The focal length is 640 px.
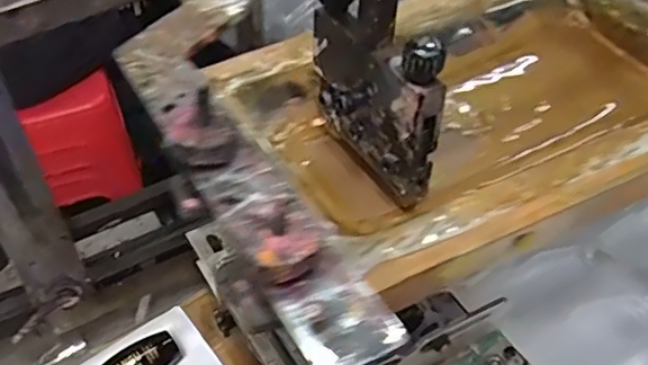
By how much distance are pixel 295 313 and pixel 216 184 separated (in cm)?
7.3

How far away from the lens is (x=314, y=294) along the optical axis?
8.93 inches

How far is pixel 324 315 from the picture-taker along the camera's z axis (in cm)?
21.9

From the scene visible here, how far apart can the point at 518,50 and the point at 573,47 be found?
2.9cm

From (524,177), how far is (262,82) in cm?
13.3

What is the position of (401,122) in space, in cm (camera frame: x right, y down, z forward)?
(2.9, -2.2, 26.3)

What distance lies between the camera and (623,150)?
292mm

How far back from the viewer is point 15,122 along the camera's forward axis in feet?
1.363

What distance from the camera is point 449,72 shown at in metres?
0.367

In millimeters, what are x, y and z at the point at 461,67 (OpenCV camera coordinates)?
(71, -60, 367)

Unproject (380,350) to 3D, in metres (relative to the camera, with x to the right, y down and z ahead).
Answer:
(0.018, 0.056, 0.210)

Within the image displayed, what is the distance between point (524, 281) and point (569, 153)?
21.4 cm

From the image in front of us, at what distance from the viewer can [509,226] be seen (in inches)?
10.25

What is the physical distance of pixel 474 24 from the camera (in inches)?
15.11

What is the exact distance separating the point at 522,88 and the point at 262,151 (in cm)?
14.9

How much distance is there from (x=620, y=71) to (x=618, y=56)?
0.038ft

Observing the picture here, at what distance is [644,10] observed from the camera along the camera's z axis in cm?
37.4

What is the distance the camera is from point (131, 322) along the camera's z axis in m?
0.596
